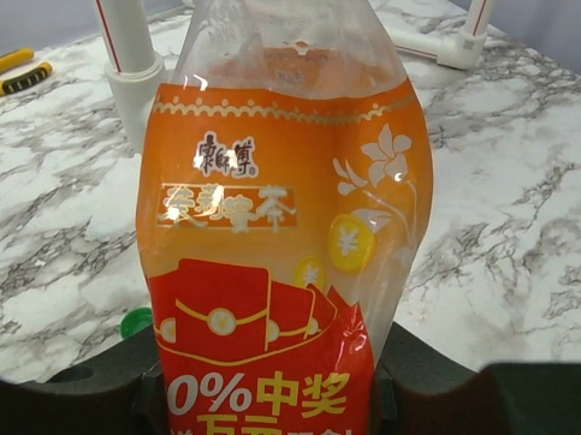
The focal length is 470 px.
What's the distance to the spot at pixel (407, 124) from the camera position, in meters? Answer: 0.09
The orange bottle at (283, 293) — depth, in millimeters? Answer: 73
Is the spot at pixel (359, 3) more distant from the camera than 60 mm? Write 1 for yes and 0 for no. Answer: 1
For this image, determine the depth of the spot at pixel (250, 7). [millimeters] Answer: 85
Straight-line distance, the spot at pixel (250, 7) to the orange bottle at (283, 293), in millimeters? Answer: 51
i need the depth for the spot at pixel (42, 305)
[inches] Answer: 15
